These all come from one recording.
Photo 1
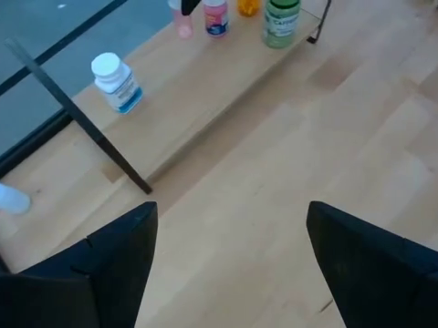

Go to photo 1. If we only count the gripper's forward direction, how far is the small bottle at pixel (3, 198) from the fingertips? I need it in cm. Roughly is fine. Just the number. 28
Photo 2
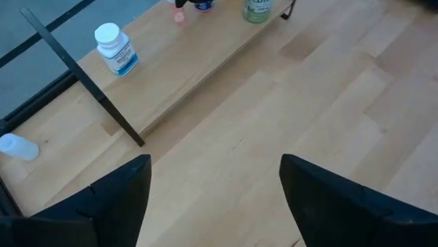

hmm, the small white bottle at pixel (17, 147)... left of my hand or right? left
